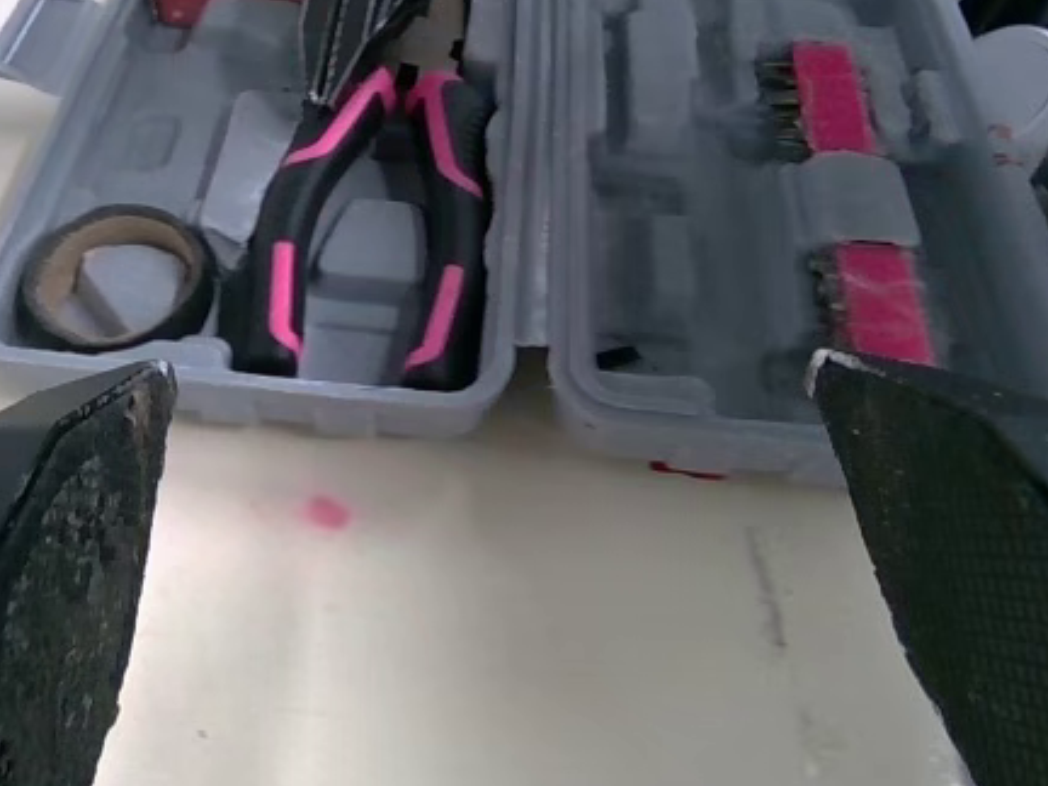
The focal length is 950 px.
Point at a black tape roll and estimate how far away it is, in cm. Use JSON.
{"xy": [110, 226], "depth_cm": 21.4}
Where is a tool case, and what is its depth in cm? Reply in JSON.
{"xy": [651, 243], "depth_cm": 22.5}
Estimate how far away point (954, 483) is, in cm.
7.6
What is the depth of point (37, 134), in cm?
24.9
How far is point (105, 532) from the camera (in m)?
0.079
